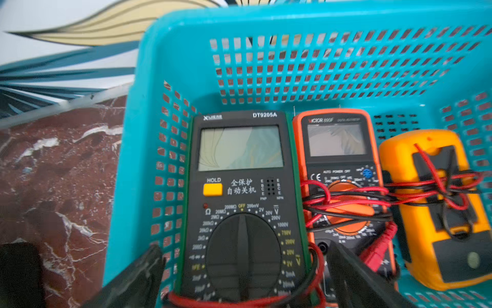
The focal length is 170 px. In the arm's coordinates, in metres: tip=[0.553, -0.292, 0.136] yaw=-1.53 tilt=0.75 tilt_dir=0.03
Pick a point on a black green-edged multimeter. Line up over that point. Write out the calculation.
Black green-edged multimeter: at (239, 186)
Spot straight below the gripper: (245, 247)
Gap right in the image ≈ -0.004 m
Gap up in the image ≈ 0.033 m
Image right, in the arm's axes = (cos(yaw), sin(yaw)) = (cos(-1.53), sin(-1.53)) = (0.041, -0.999)
Image up, in the arm's axes = (-sin(yaw), cos(yaw)) = (0.999, 0.041)
Move = gap right · image right + gap up · image up = -0.004 · (0.041, -0.999) + 0.033 · (0.999, 0.041) = (0.033, 0.005) m
Goal = tip + move = (0.553, -0.292) + (0.033, 0.005) = (0.586, -0.287) m
Distance to move = √(0.033² + 0.005²) = 0.033 m
Already lined up (within 0.02 m)? 0.033 ≥ 0.02, so no
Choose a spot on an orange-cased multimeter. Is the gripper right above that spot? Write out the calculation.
Orange-cased multimeter: at (338, 149)
Spot straight below the gripper: (245, 247)
Gap right in the image ≈ 0.092 m
Gap up in the image ≈ 0.071 m
Image right, in the arm's axes = (cos(yaw), sin(yaw)) = (cos(-1.53), sin(-1.53)) = (0.041, -0.999)
Image up, in the arm's axes = (-sin(yaw), cos(yaw)) = (0.999, 0.041)
Move = gap right · image right + gap up · image up = 0.092 · (0.041, -0.999) + 0.071 · (0.999, 0.041) = (0.075, -0.089) m
Goal = tip + move = (0.553, -0.292) + (0.075, -0.089) = (0.628, -0.381) m
Distance to move = √(0.075² + (-0.089)²) = 0.116 m
Lined up (within 0.02 m)? 0.116 ≥ 0.02, so no
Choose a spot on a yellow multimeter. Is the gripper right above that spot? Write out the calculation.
Yellow multimeter: at (431, 213)
Spot straight below the gripper: (245, 247)
Gap right in the image ≈ 0.176 m
Gap up in the image ≈ 0.015 m
Image right, in the arm's axes = (cos(yaw), sin(yaw)) = (cos(-1.53), sin(-1.53)) = (0.041, -0.999)
Image up, in the arm's axes = (-sin(yaw), cos(yaw)) = (0.999, 0.041)
Move = gap right · image right + gap up · image up = 0.176 · (0.041, -0.999) + 0.015 · (0.999, 0.041) = (0.022, -0.175) m
Goal = tip + move = (0.553, -0.292) + (0.022, -0.175) = (0.575, -0.467) m
Distance to move = √(0.022² + (-0.175)²) = 0.176 m
Lined up (within 0.02 m)? 0.176 ≥ 0.02, so no
